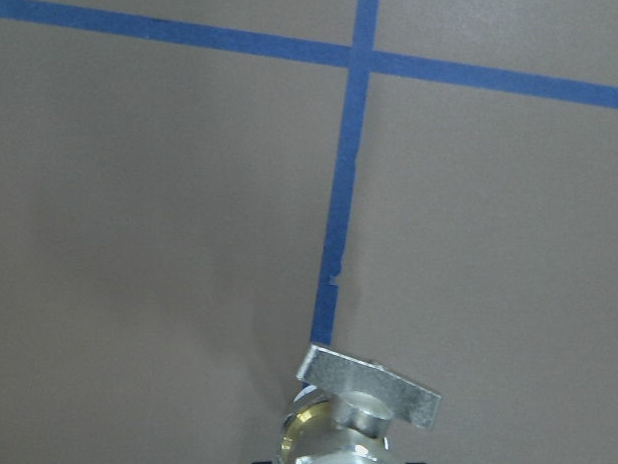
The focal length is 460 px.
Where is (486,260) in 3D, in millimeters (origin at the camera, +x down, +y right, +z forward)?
(14, 84, 220)

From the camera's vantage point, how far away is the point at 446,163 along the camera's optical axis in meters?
0.22

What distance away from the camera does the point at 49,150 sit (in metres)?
0.21

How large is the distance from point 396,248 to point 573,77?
0.12 metres

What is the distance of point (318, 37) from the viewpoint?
8.47 inches

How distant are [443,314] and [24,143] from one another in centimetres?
21.2

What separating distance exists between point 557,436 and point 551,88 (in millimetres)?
167

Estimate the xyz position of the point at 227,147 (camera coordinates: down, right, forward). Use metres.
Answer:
(-0.039, -0.038, 0.216)

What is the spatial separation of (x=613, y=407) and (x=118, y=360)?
24.0 cm

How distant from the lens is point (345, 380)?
0.17 meters

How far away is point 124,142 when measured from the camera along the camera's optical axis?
0.21 m

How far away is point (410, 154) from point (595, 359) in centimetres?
13.3

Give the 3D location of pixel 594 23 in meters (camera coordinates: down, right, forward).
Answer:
(-0.098, 0.134, 0.217)

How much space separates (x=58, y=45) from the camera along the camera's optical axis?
0.699ft

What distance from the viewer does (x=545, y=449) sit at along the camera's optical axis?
22.4 cm

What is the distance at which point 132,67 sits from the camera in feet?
0.70

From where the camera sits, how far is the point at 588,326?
0.22m

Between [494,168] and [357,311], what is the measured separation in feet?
0.31
